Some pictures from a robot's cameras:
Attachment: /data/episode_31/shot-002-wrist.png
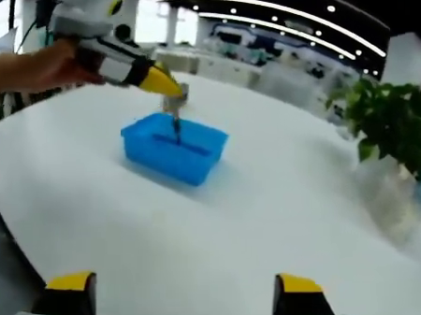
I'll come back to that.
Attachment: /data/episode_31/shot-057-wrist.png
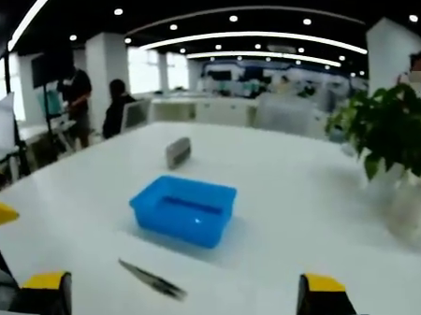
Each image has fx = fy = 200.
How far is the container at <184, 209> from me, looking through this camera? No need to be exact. The distance between the lens and the container at <184, 209> is 16 in.
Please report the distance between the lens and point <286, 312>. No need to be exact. Relative to the camera, point <286, 312> sits at a depth of 7 in.
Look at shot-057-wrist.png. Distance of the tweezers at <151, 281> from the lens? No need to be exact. Measured from the camera, the tweezers at <151, 281> are 9 in away.
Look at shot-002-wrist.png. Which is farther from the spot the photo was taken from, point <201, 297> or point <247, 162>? Between point <201, 297> and point <247, 162>, the one lying at greater depth is point <247, 162>.
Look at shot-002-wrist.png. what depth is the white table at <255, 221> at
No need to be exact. By my estimate, the white table at <255, 221> is 11 in from the camera.
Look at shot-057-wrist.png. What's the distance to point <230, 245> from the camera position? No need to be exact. Point <230, 245> appears at a camera distance of 12 in.
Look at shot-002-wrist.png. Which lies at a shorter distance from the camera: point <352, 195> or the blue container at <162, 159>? Looking at point <352, 195> and the blue container at <162, 159>, what sits nearer the lens is the blue container at <162, 159>.
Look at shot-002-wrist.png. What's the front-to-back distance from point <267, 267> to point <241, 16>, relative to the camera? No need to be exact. The additional distance from the camera to point <241, 16>, beyond point <267, 267>, is 159 in.
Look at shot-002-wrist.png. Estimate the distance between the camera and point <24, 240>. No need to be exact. Point <24, 240> lies at roughly 6 in from the camera.
